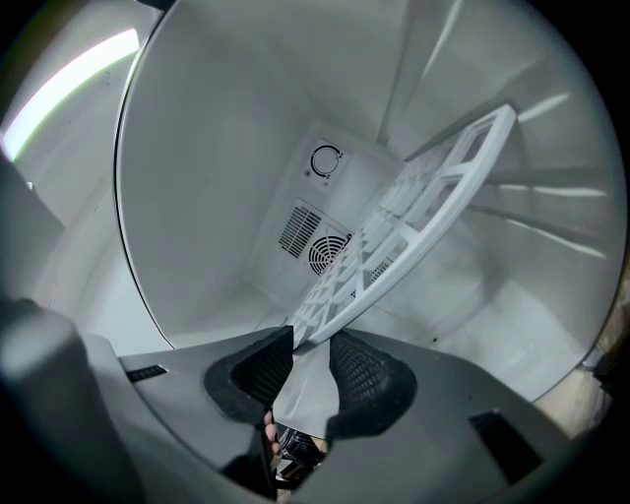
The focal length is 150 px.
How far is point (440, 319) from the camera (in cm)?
21.7
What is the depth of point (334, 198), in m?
0.215
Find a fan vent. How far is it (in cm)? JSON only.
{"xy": [302, 222], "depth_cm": 24.5}
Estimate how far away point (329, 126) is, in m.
0.168
